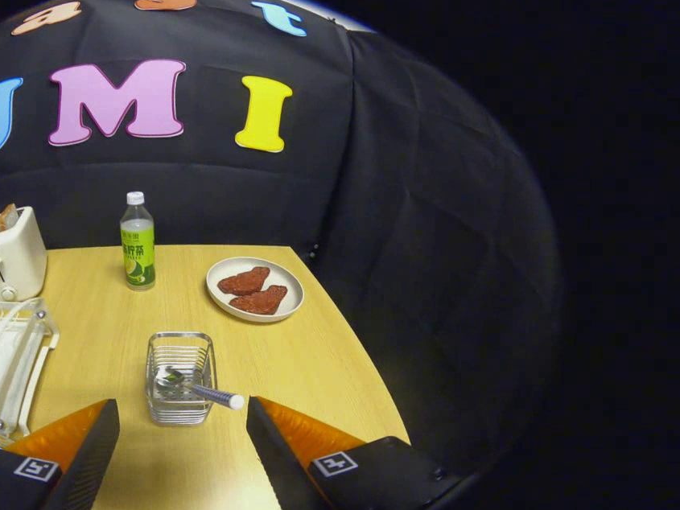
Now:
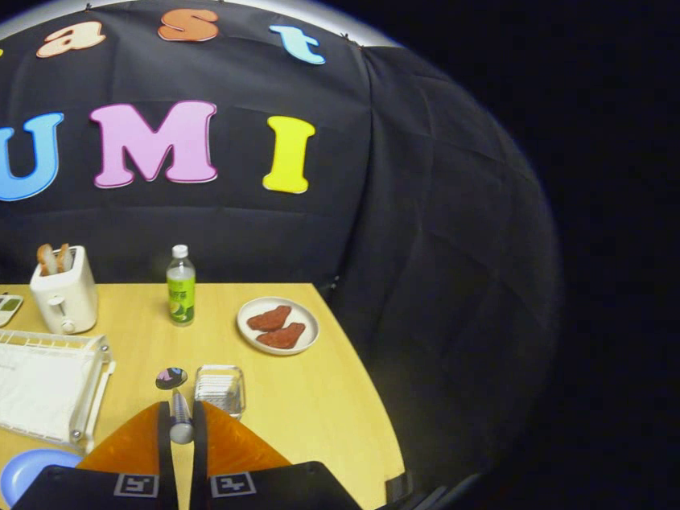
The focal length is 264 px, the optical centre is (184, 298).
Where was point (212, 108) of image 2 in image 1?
[181, 65]
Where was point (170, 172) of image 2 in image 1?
[131, 127]
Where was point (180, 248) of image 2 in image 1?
[135, 195]
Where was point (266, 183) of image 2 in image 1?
[239, 140]
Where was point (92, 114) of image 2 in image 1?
[53, 75]
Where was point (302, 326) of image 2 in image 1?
[283, 290]
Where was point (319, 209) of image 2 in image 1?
[297, 170]
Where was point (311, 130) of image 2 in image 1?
[289, 91]
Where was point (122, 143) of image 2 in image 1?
[81, 100]
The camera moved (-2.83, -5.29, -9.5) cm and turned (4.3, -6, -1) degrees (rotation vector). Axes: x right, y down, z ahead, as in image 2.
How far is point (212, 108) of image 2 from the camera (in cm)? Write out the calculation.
Match in image 1: (181, 65)
Lens distortion: too large to triangulate
Depth ≈ 54.1 cm
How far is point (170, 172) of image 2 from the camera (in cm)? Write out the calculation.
Match in image 1: (131, 127)
Lens distortion: too large to triangulate
Depth ≈ 66.0 cm
